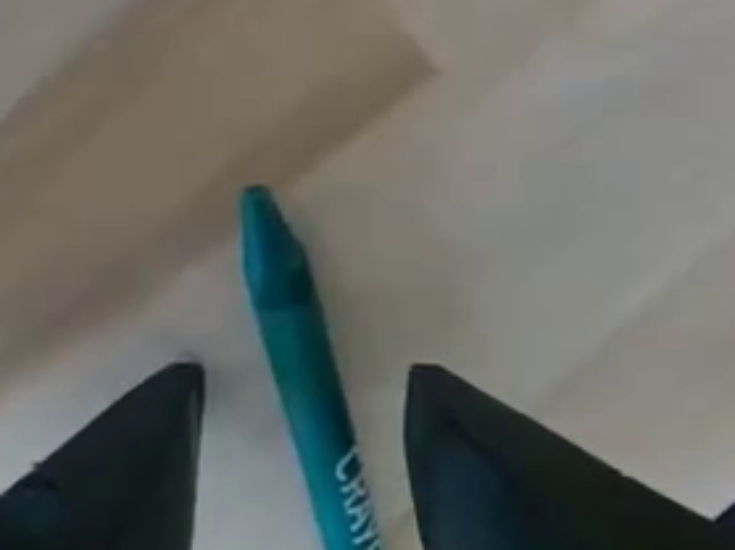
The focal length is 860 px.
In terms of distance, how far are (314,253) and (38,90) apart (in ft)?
0.122

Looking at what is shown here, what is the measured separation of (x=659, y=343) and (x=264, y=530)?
63 millimetres

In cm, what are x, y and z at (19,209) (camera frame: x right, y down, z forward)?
(-3.7, -0.7, 8.6)

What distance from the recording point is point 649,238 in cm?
12.1

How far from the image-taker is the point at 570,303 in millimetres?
121

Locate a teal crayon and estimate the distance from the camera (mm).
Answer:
(317,440), 108 mm

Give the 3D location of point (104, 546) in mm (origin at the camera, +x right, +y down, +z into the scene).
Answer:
(-20, 20, 61)

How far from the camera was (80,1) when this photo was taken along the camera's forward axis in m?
0.080

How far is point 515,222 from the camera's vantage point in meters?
0.111

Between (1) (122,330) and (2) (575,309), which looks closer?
(1) (122,330)

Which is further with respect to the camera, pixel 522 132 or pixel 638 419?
pixel 638 419

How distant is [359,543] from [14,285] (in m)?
0.058

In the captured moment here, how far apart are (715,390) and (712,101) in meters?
0.048

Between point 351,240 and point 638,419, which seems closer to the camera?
point 351,240

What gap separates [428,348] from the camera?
115 millimetres

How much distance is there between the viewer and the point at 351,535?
11.5 cm

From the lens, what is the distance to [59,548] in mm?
60

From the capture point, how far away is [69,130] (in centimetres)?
8.5
